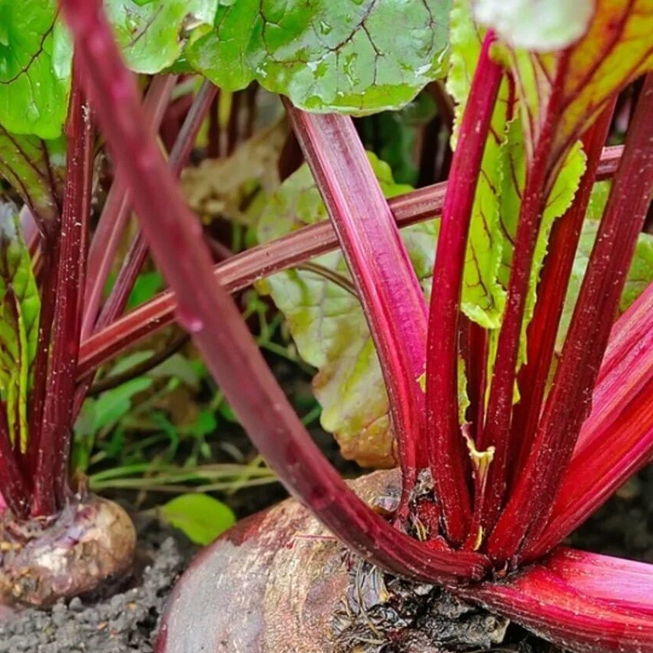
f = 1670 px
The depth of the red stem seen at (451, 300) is 352 millimeters.
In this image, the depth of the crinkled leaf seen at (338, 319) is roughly 466 millimeters.
